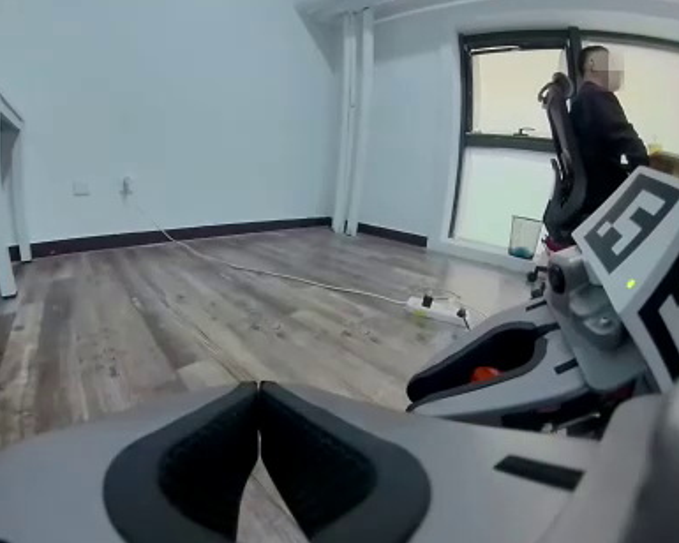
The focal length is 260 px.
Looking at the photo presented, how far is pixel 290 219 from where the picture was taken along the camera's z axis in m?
2.097

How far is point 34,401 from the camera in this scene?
0.252 m

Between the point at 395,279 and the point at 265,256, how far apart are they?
2.117 feet

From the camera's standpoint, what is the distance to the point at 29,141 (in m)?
0.587

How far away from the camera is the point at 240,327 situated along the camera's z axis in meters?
0.674

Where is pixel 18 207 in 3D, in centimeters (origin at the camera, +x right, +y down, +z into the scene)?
(-143.6, -27.2, 62.1)

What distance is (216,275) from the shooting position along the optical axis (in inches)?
38.66

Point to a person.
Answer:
(595, 138)

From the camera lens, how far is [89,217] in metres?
0.949

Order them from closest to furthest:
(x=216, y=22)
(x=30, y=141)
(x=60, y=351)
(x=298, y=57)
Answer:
(x=60, y=351) < (x=30, y=141) < (x=216, y=22) < (x=298, y=57)

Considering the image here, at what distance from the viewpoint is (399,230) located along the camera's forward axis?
2.192 meters

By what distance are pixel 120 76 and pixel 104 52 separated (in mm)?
164

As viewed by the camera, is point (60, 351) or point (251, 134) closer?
point (60, 351)

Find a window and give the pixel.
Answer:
(515,138)

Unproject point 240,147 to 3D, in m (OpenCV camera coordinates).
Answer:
(-0.621, -0.833, 1.558)

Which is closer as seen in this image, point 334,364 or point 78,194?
point 334,364

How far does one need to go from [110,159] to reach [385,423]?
1.580m

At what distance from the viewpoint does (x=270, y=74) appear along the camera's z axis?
5.104ft

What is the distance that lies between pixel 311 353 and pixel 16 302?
959mm
